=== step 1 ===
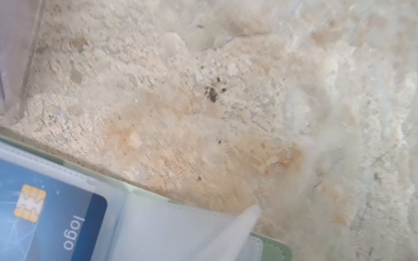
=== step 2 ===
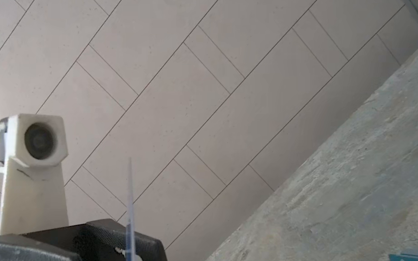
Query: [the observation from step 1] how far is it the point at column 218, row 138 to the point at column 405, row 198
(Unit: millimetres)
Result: 99 mm.
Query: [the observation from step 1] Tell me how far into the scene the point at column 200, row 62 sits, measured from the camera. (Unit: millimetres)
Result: 148 mm.
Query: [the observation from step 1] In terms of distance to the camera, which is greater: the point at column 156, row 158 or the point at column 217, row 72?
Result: The point at column 217, row 72.
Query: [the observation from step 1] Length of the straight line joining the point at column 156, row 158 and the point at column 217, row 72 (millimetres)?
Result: 47 mm.
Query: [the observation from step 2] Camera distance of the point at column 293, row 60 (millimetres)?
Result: 676 mm.
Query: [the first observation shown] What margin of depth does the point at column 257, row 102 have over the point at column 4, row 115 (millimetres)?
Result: 49 mm.
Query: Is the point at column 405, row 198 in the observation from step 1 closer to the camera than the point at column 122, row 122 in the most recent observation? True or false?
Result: True.
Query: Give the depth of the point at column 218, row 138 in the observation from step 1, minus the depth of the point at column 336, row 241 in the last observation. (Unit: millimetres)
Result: -295 mm.
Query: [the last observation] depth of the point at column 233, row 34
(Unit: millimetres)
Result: 643 mm.
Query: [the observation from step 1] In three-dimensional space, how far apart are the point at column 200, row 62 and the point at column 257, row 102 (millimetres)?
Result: 31 mm.
